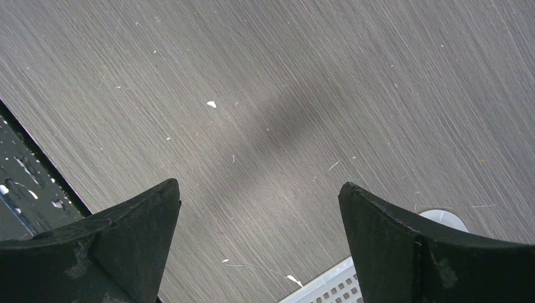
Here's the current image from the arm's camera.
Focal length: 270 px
How far are the pincers' tips from the large white plastic basket at 333,288?
=> 23.2 cm
